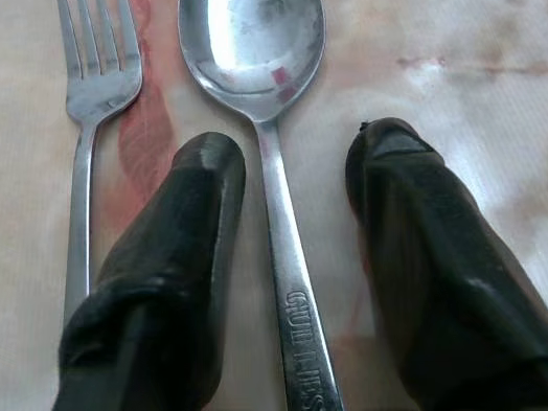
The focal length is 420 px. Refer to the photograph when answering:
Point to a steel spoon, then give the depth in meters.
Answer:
(254,25), 0.114 meters

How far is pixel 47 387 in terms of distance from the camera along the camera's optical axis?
3.62 inches

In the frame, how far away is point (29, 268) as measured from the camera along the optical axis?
0.102 meters

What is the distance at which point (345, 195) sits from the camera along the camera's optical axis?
0.098 m

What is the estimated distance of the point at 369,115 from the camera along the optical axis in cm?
10.7

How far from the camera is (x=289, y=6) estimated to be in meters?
0.116

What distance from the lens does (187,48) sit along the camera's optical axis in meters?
0.115

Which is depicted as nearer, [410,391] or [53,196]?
[410,391]

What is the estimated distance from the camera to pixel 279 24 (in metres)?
0.114

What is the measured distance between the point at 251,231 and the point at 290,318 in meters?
0.023

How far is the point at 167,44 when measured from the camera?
0.397 ft

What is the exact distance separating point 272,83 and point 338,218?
0.040 m

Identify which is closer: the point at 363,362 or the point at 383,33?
the point at 363,362

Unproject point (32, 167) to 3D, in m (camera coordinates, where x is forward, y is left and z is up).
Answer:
(0.112, 0.063, 0.010)

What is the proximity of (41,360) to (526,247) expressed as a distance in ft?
0.354

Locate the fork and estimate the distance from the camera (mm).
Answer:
(91, 99), 115 mm

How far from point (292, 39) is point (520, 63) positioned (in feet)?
0.199

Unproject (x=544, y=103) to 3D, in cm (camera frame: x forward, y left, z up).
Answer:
(10.4, -6.8, 2.6)
